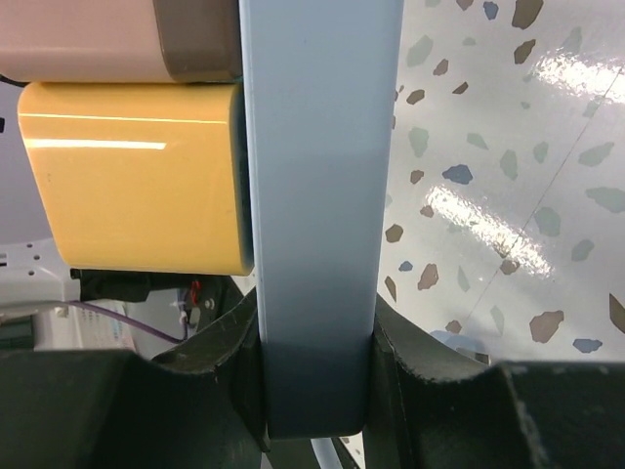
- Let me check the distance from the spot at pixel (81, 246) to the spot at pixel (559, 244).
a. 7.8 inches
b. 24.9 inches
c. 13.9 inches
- a
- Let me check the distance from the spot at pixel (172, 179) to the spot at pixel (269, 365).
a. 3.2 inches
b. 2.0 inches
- b
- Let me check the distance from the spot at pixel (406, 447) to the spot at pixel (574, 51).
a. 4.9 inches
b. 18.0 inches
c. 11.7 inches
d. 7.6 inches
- d
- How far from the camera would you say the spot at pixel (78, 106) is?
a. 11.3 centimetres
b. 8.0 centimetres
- b
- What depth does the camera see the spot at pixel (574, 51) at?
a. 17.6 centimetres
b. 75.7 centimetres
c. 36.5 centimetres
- a
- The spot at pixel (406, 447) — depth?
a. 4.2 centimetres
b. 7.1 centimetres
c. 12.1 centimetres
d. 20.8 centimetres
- b
